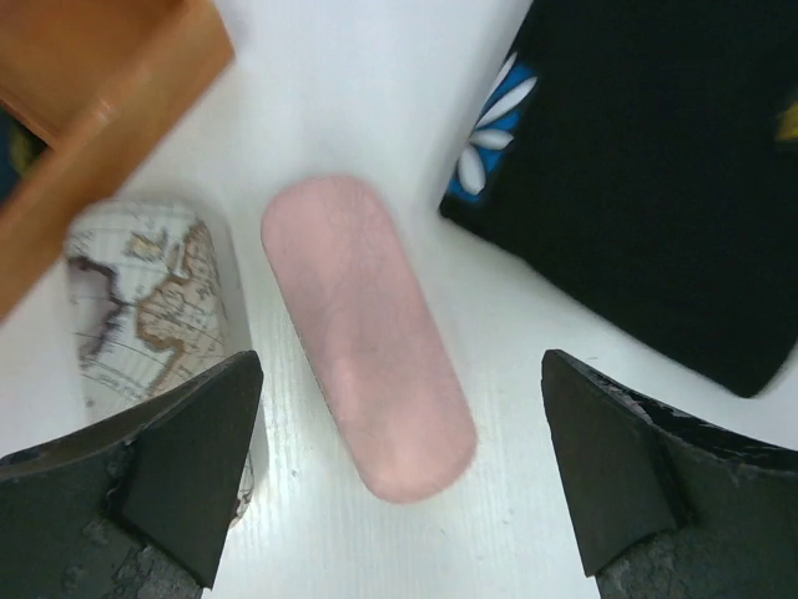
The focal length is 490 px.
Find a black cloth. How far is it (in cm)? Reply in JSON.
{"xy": [644, 181], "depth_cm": 24.5}
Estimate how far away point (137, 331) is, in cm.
20.3
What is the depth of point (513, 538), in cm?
25.6
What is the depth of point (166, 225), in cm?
21.2
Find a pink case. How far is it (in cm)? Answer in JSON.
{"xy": [350, 290], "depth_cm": 21.4}
